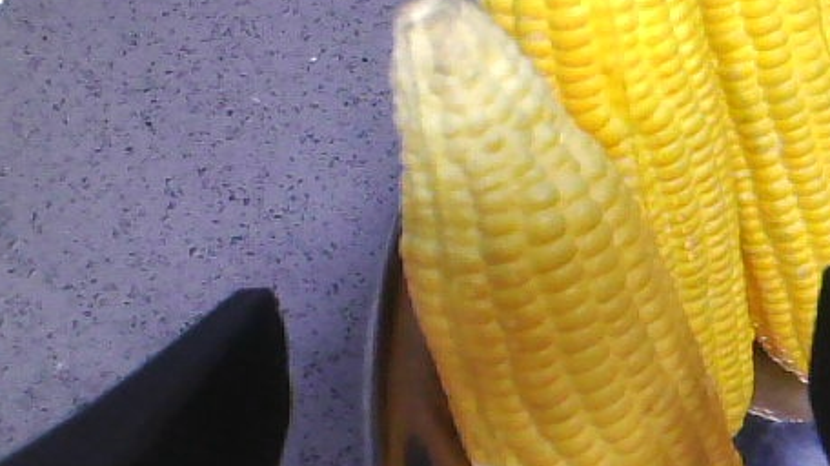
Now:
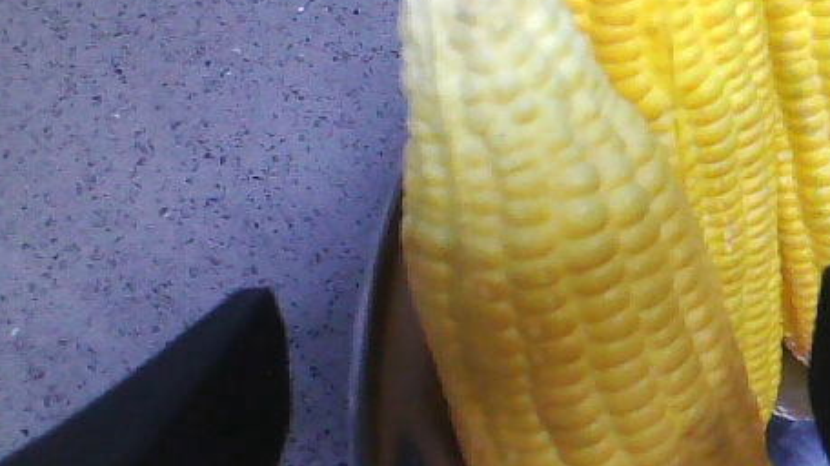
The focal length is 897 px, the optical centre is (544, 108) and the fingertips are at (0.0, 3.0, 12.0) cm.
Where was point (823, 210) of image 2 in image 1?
[780, 220]
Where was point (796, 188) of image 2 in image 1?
[755, 202]
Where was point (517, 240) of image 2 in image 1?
[491, 248]
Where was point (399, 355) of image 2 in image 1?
[404, 365]
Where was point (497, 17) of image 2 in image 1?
[467, 67]
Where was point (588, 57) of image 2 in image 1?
[549, 95]
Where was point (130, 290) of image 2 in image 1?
[164, 324]
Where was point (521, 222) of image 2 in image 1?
[494, 233]
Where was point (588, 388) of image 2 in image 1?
[559, 371]
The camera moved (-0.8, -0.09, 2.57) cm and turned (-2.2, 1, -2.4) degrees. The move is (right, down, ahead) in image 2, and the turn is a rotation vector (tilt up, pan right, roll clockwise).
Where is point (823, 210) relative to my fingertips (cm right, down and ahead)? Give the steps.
Same point in image 1: (780, 220)
Lens distortion: small
With the camera's turn undone = (780, 220) rotated by (2.2, -1, 2.4) degrees = (758, 194)
Disparity in x = 758 - 823 = -65 px
Pixels from centre = 758 - 544 = 214 px
Depth = (focal length × move right - pixels from centre × move ahead) / disparity = (897 × (-0.8) - 214 × 2.57) / (-65) = (-717.6 - 549.98) / (-65) = -1267.58 / (-65) = 19.5 cm
Right of the camera = (x - centre x) × depth / focal length = (823 - 544) × 19.5 / 897 = 6.1 cm
Down from the camera = (y - centre y) × depth / focal length = (210 - 108) × 19.5 / 897 = 2.2 cm
Offset = (right, down, depth) - fingertips = (6.1, 2.2, 19.5) - (0.0, 3.0, 12.0) = (6.1, -0.8, 7.5) cm
Between the fingers? no
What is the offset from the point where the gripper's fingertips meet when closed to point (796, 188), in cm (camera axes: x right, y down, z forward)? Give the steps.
Same point in image 1: (755, 202)
Lens distortion: small
With the camera's turn undone = (755, 202) rotated by (2.2, -1, 2.4) degrees = (734, 175)
Disparity in x = 734 - 796 = -62 px
Pixels from centre = 734 - 544 = 190 px
Depth = (focal length × move right - pixels from centre × move ahead) / disparity = (897 × (-0.8) - 190 × 2.57) / (-62) = (-717.6 - 488.3) / (-62) = -1205.9 / (-62) = 19.5 cm
Right of the camera = (x - centre x) × depth / focal length = (796 - 544) × 19.5 / 897 = 5.5 cm
Down from the camera = (y - centre y) × depth / focal length = (188 - 108) × 19.5 / 897 = 1.7 cm
Offset = (right, down, depth) - fingertips = (5.5, 1.7, 19.5) - (0.0, 3.0, 12.0) = (5.5, -1.3, 7.5) cm
Between the fingers? no
